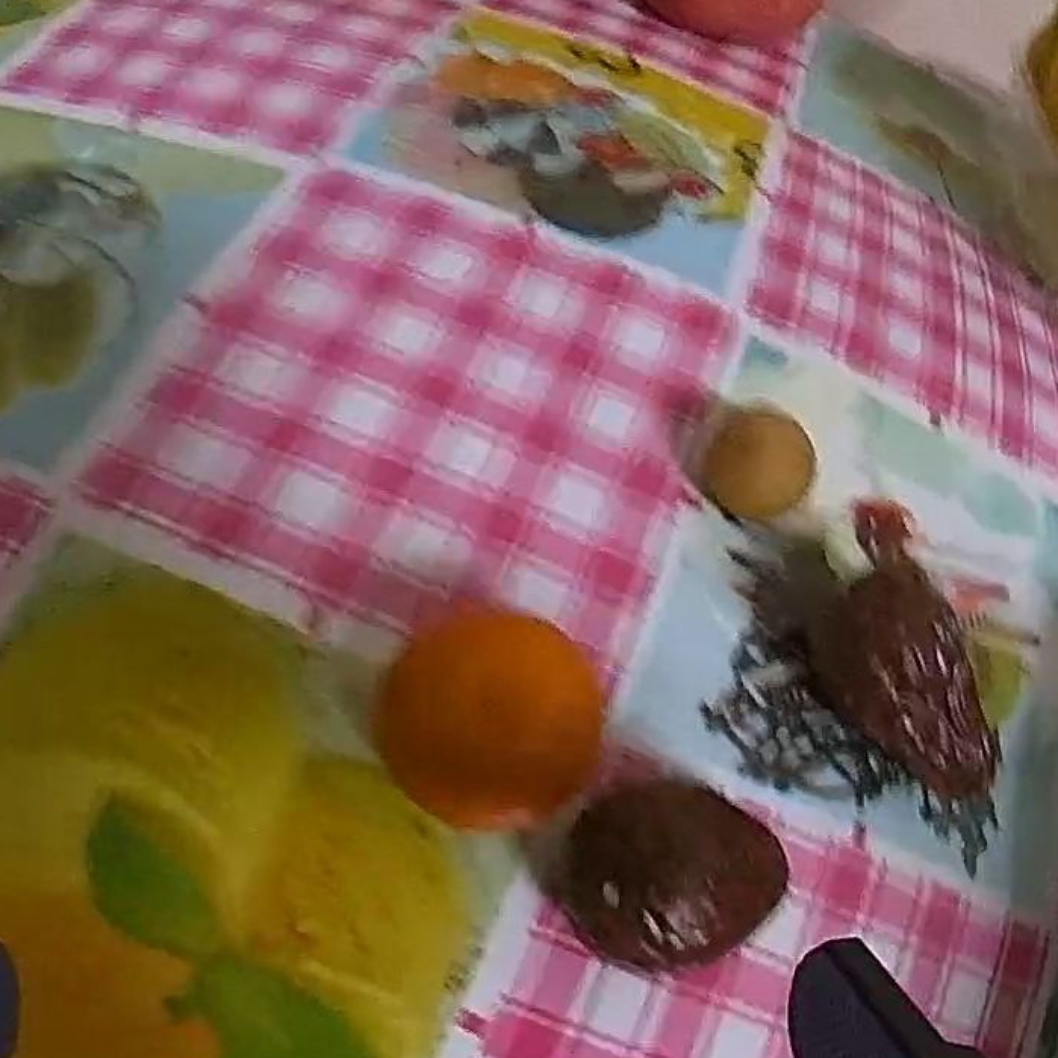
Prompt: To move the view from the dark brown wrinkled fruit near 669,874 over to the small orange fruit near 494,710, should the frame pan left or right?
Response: Left

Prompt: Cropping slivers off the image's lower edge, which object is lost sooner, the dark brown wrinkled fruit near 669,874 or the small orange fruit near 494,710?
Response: The dark brown wrinkled fruit

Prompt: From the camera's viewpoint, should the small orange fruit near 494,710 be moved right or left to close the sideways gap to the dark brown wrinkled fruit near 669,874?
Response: Right

